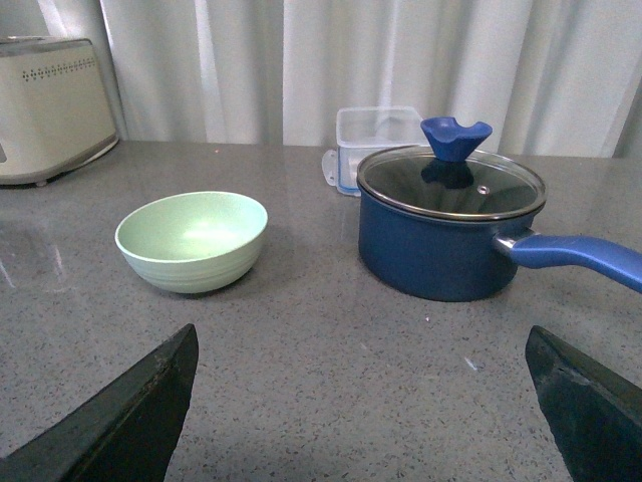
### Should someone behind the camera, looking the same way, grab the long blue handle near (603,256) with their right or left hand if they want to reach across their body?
left

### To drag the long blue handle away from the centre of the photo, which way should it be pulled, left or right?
right

